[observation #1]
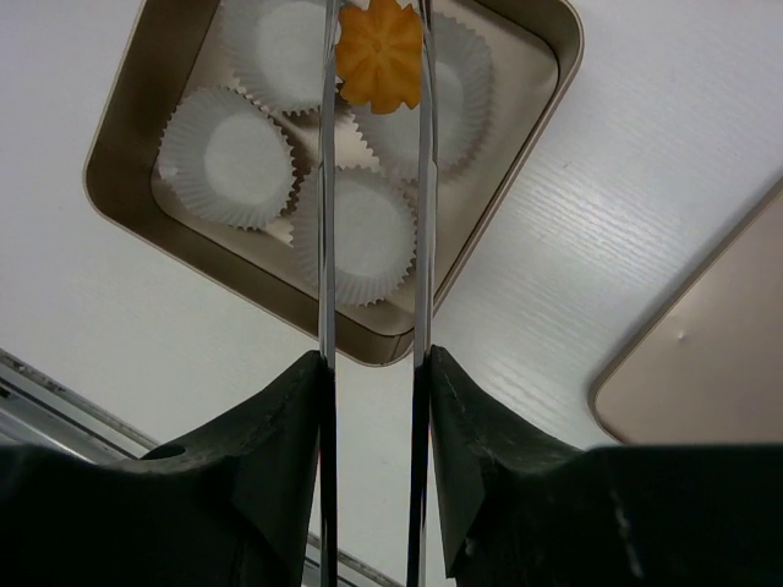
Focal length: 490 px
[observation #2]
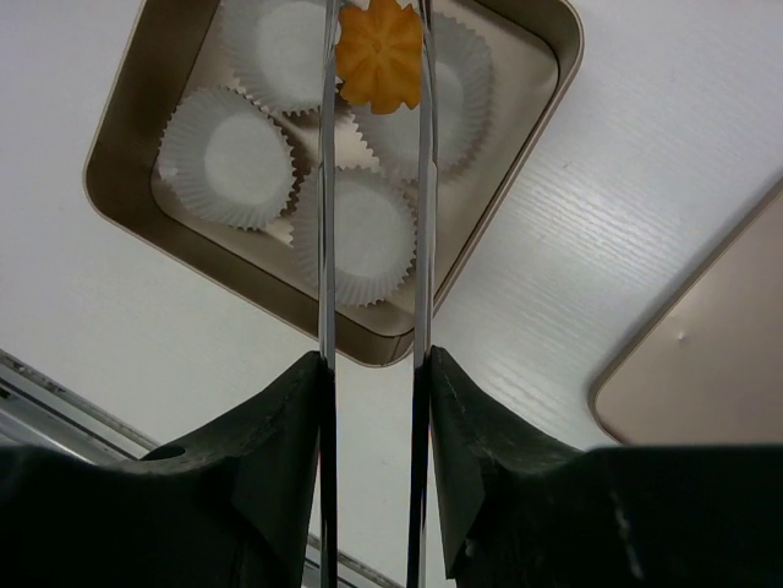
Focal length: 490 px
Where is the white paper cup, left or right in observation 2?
left
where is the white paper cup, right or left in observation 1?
left
